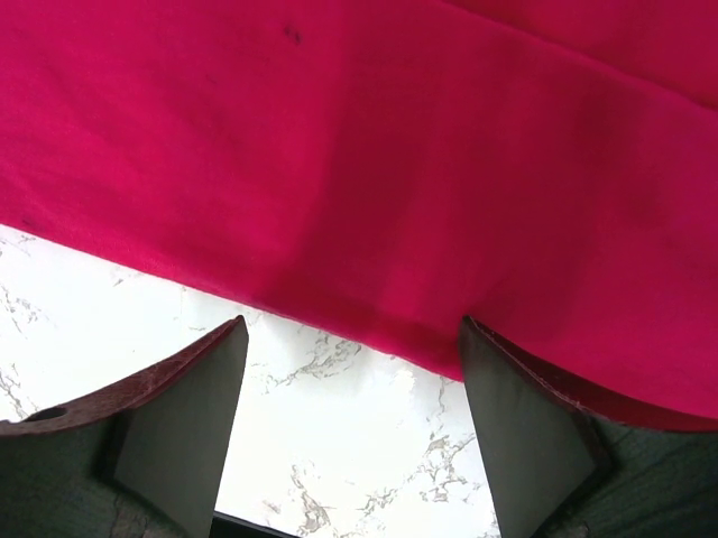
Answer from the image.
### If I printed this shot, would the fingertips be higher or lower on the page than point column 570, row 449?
higher

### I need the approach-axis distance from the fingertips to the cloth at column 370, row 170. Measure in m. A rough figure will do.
0.03 meters

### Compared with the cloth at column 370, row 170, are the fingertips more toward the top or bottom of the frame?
bottom

